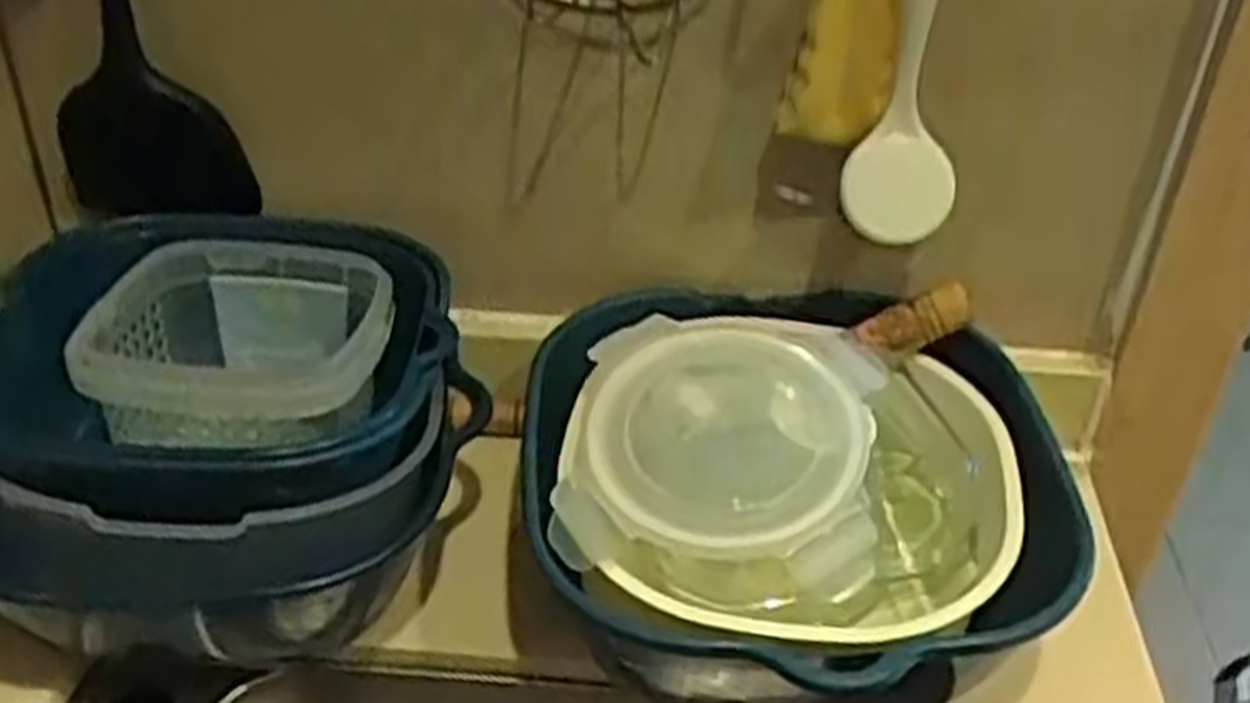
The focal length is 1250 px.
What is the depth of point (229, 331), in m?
0.554
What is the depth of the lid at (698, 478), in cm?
56.6
